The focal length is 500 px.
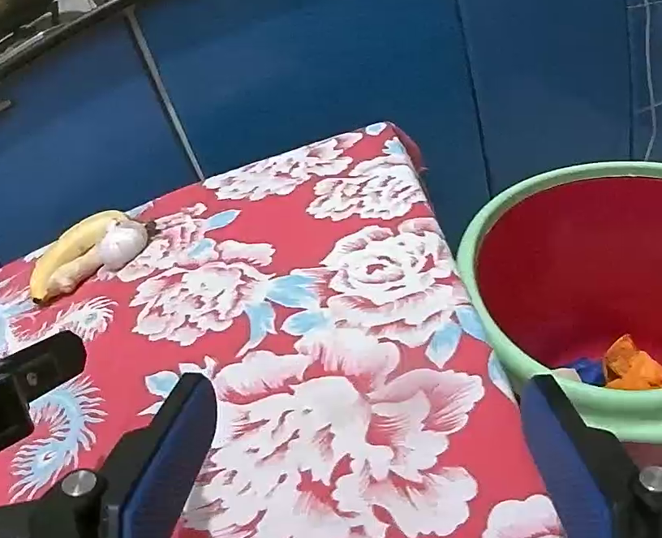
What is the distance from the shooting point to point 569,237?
0.410 m

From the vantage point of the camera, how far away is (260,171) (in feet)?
1.746

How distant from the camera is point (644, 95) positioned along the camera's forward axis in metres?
0.856

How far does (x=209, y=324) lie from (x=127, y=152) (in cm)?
43.7

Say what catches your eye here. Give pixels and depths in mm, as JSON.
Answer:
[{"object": "orange wrapper", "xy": [638, 366], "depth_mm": 416}]

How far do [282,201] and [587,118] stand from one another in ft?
2.326

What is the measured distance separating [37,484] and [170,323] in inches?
6.32

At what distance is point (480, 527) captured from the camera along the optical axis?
184 mm

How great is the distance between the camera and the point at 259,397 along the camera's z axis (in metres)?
0.284

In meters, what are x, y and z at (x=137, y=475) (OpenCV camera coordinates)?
(-0.036, 0.038, 0.081)

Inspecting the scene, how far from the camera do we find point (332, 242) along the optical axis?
383 mm

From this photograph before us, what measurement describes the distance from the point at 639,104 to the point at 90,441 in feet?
3.590

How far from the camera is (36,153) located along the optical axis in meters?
0.628

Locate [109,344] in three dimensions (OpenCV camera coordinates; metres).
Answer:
(-0.180, 0.061, 0.372)

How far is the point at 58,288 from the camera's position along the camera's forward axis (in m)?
0.456

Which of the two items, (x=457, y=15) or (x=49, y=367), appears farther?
(x=457, y=15)

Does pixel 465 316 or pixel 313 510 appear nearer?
pixel 313 510

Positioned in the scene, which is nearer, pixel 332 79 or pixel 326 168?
pixel 326 168
